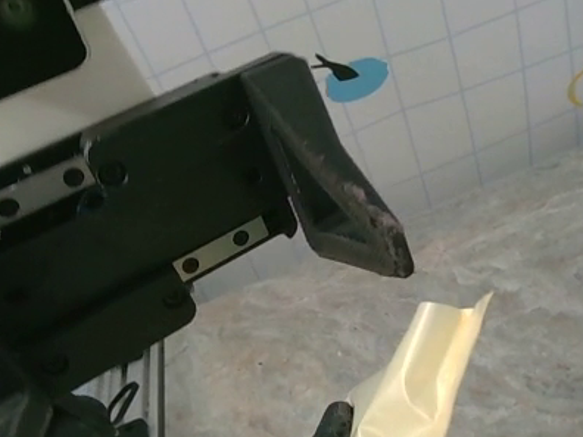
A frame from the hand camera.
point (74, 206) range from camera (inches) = 7.0
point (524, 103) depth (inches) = 31.0
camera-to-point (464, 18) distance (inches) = 27.9
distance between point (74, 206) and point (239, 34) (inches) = 21.1
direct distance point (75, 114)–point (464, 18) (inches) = 25.4
